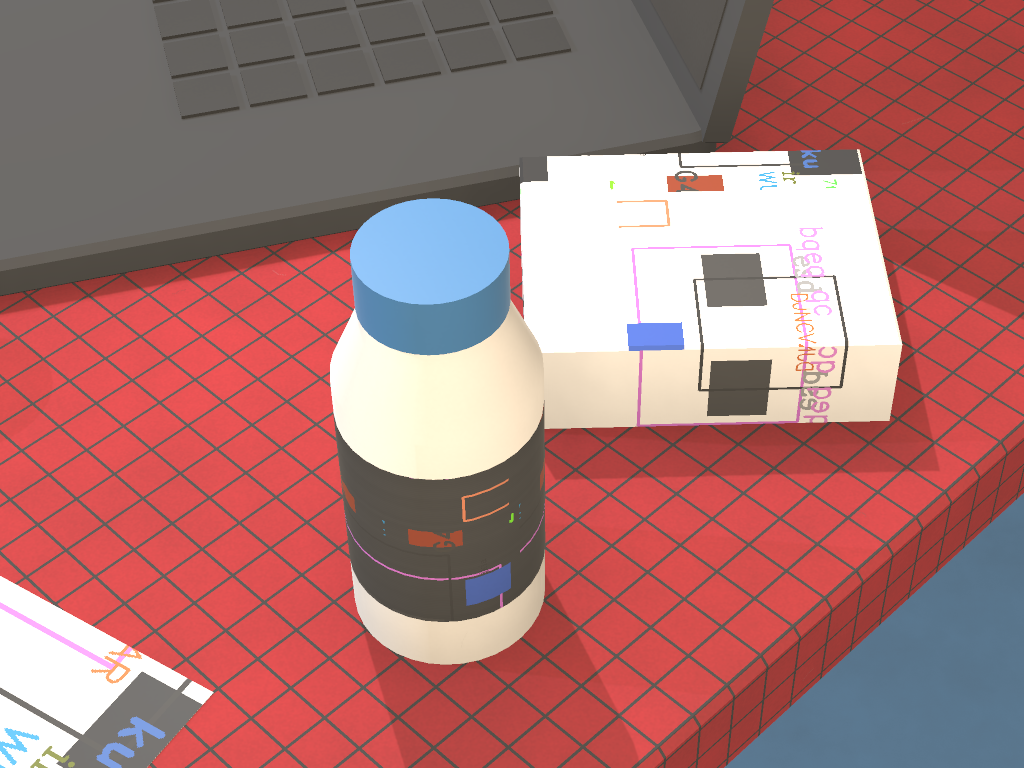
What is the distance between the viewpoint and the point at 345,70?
0.56 m

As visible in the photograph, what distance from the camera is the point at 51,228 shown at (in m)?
0.52

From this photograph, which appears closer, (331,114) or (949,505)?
(949,505)

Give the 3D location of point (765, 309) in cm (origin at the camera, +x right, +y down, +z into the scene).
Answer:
(5.9, -1.7, 47.2)

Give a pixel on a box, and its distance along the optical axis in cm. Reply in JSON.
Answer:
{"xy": [707, 289], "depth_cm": 47.8}

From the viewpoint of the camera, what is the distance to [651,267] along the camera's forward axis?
0.48m

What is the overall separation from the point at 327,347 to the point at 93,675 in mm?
110

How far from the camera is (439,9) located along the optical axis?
0.58 m

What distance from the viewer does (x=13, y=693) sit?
431 millimetres

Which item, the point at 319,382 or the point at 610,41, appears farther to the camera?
the point at 610,41

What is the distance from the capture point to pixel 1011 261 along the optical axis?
0.52 m

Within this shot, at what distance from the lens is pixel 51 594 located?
451 millimetres

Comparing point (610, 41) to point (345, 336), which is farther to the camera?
point (610, 41)

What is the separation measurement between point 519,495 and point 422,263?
0.06 metres

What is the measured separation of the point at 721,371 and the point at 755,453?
2.3 centimetres

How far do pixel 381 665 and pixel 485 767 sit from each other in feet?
0.11

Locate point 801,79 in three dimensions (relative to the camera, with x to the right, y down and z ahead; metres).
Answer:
(0.083, -0.088, 0.579)

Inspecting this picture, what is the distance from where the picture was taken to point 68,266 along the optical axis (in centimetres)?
51.6
